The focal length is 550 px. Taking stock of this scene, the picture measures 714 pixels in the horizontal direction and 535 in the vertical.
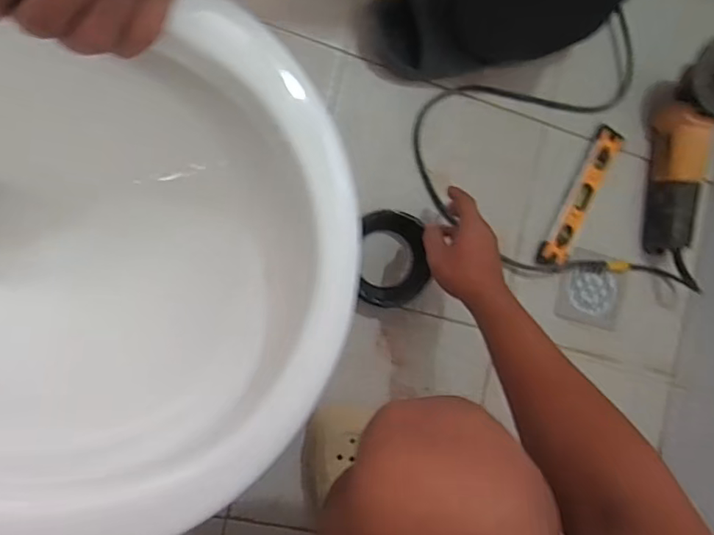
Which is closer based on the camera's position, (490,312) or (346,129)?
(490,312)

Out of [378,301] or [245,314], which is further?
[378,301]

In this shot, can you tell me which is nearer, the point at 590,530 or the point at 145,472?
the point at 145,472

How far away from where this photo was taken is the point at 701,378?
788 mm

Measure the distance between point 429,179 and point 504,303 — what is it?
0.803 feet

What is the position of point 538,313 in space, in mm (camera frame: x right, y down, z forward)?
(250, 63, 775)

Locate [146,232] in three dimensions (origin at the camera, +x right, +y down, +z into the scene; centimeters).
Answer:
(-16.4, -2.7, 42.6)

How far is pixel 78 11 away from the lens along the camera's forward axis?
25.9 cm

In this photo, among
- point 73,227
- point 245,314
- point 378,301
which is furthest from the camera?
point 378,301

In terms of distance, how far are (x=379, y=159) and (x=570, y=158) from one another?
269 mm

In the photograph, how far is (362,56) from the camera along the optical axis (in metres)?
0.695

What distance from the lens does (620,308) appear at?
810 millimetres

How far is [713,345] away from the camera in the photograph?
0.779 metres

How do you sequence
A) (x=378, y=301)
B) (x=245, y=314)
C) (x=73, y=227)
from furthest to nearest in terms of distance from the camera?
(x=378, y=301) > (x=73, y=227) > (x=245, y=314)

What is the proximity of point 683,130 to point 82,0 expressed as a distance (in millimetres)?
757

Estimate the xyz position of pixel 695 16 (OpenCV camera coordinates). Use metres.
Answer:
(0.536, -0.398, 0.901)

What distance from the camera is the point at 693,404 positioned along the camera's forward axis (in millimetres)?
792

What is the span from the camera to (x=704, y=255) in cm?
82.9

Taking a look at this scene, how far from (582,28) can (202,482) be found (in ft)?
2.056

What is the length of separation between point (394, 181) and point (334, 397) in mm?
289

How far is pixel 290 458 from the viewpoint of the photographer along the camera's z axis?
2.227ft

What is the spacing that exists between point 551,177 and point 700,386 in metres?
0.356

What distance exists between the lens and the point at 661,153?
79.1cm
